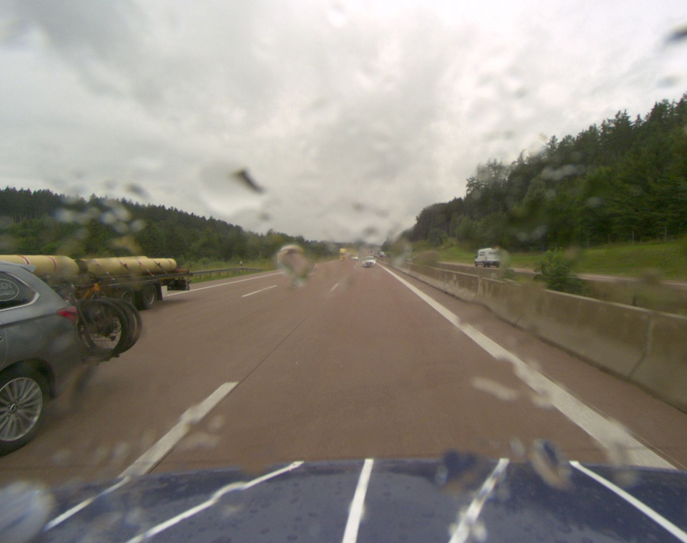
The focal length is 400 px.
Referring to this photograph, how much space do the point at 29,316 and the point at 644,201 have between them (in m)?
59.6

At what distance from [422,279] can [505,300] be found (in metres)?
13.3

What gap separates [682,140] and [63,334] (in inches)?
2248

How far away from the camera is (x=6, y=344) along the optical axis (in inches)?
138

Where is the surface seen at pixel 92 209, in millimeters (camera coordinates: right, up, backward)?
(-43409, 10867, -73004)

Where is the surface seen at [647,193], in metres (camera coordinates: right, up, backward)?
(38.13, 9.68, -47.12)

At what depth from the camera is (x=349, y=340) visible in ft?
25.8

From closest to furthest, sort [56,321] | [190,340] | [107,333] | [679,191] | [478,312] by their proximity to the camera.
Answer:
1. [56,321]
2. [107,333]
3. [190,340]
4. [478,312]
5. [679,191]

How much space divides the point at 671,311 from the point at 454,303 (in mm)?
6282

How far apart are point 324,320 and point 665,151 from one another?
182ft

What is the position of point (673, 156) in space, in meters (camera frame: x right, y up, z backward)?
(42.06, 14.53, -47.54)

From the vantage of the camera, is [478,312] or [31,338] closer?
[31,338]

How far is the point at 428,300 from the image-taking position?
13.4 m

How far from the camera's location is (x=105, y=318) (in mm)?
5430

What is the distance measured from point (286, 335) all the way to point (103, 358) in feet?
12.4

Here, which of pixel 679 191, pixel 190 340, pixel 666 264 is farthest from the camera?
pixel 679 191

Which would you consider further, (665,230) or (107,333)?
(665,230)

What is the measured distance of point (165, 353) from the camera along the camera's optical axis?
7.58m

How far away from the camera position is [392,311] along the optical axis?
37.4 ft

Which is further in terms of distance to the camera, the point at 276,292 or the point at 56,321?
the point at 276,292

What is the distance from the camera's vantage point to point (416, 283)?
67.9 feet

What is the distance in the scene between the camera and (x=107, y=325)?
5388 mm

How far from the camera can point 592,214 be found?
57368 mm
